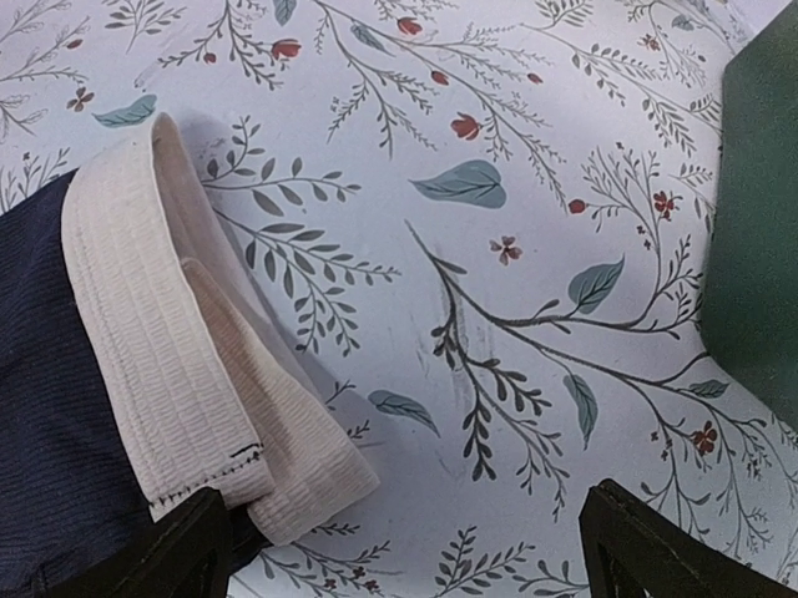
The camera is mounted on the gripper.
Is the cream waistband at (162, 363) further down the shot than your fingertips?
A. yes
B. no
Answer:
B. no
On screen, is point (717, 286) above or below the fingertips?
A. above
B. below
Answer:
A. above
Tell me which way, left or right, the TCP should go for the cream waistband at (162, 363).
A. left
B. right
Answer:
A. left
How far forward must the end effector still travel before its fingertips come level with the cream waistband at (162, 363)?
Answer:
16 mm
